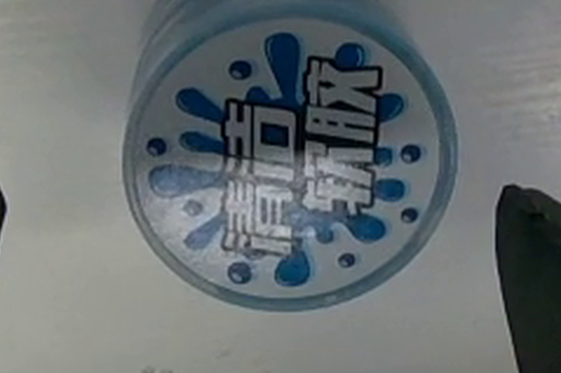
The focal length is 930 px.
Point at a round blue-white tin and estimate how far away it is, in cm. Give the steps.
Position in the image: (292, 134)
Edges: (132, 99), (456, 153)
Apparent size = √((456 − 132)² + (153 − 99)²) = 328 px
True size ≈ 6.1 cm
Distance = focal length × true size ÷ apparent size = 930 × 6.1 ÷ 328 = 17.3 cm
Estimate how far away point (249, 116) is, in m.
0.169
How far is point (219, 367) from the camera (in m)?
0.270
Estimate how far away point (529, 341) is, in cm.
13.0
